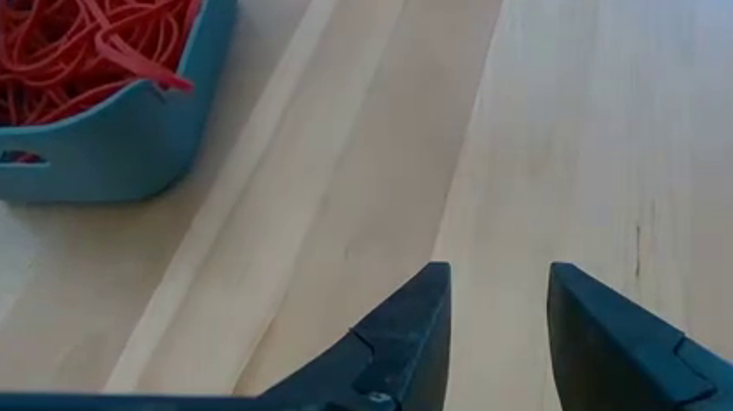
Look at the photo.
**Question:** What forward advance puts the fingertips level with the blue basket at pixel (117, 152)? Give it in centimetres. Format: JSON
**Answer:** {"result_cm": 8.6}

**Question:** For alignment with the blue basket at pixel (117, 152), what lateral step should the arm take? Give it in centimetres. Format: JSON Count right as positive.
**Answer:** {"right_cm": -12.3}

